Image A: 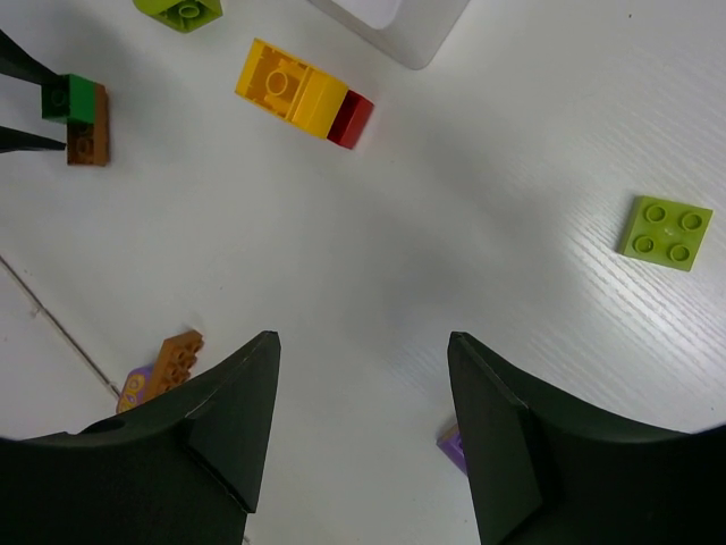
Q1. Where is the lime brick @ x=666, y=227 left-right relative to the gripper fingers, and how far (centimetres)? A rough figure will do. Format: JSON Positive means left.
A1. {"left_cm": -15}

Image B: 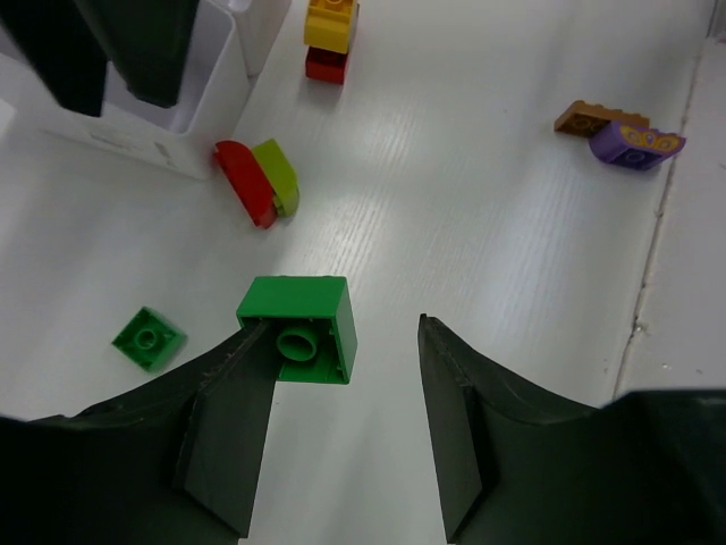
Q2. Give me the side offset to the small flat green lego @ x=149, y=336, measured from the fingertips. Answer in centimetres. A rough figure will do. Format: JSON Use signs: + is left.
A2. {"left_cm": 14}

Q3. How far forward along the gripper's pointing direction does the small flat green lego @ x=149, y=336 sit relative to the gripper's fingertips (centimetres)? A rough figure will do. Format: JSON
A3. {"value_cm": 8}

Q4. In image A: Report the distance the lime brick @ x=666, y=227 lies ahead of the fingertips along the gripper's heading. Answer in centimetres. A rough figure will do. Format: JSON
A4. {"value_cm": 8}

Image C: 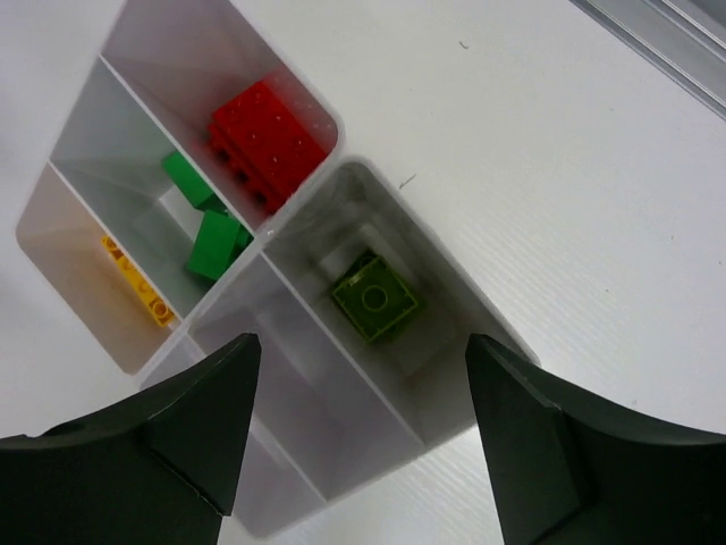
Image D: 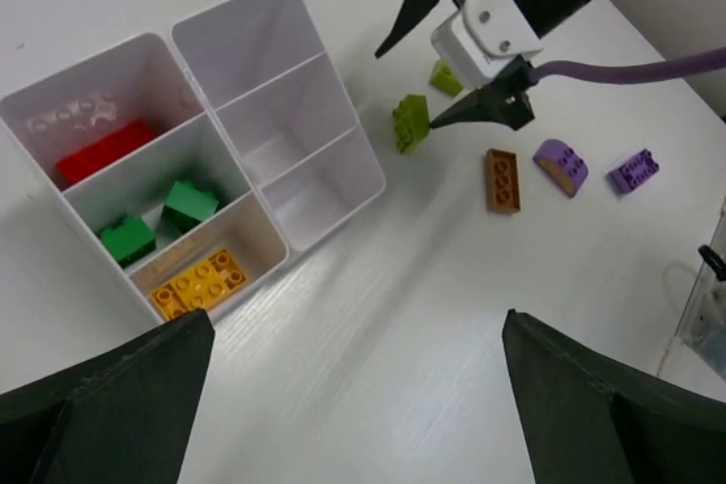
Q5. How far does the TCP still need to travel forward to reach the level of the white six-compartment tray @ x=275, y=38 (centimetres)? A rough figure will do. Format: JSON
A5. {"value_cm": 28}

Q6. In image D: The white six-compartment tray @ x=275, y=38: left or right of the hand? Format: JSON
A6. {"value": "left"}

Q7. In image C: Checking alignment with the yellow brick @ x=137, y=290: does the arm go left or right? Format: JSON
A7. {"value": "left"}

